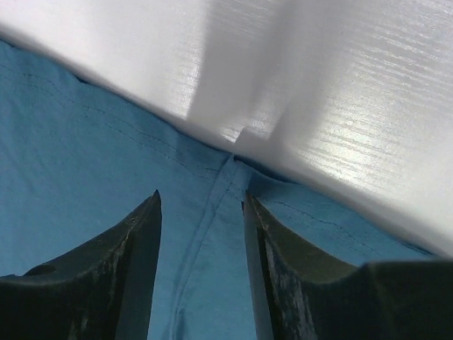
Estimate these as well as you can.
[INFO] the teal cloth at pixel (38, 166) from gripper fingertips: 110 mm
